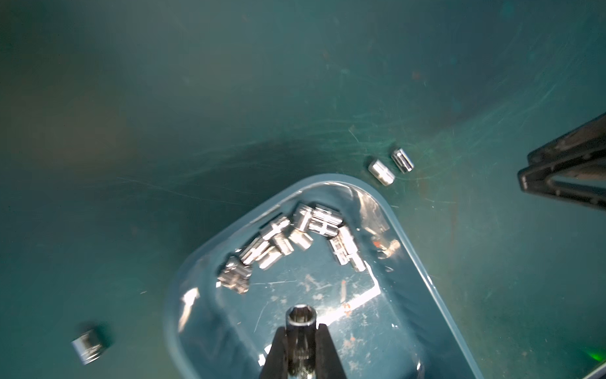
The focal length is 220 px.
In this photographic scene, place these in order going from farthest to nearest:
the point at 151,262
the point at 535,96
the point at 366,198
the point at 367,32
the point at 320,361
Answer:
the point at 535,96, the point at 367,32, the point at 151,262, the point at 366,198, the point at 320,361

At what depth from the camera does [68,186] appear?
18.0 centimetres

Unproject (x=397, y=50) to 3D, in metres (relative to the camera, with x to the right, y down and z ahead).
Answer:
(0.093, -0.128, 0.220)

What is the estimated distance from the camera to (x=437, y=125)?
8.86 inches

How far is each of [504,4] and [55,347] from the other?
51.9 centimetres

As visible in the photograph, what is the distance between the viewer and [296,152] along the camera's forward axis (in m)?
0.205

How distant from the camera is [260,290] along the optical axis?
198 mm

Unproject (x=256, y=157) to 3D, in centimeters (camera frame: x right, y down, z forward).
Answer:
(-4.2, -2.6, 20.0)

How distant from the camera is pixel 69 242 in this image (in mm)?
179

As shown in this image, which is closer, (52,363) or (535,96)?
(52,363)

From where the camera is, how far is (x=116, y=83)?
0.612ft

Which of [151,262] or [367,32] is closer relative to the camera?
[151,262]

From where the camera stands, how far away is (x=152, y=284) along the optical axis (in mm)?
187

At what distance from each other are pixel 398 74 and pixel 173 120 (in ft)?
0.705

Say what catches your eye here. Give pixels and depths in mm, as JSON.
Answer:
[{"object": "box floor", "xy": [381, 331], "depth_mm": 212}]

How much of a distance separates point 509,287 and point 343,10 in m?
0.320

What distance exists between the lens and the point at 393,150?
0.717 feet

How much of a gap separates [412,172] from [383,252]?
8.3cm
